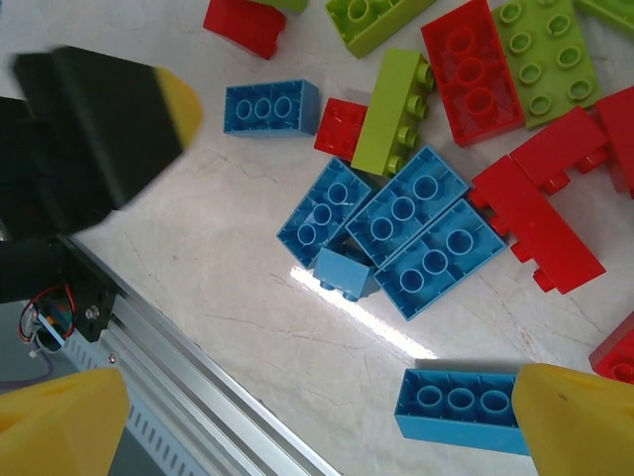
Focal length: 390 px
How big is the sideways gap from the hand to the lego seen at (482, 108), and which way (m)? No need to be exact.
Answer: right: 0.08 m
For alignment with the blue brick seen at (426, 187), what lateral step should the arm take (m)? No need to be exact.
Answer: right: 0.06 m
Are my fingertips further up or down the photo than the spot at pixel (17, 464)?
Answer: up
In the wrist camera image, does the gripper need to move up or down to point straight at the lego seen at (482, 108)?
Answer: up
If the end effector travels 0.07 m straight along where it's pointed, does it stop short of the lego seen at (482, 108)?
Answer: yes
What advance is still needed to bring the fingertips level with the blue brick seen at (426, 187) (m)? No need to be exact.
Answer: 0.13 m
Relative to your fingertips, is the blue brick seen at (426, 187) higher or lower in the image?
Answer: higher
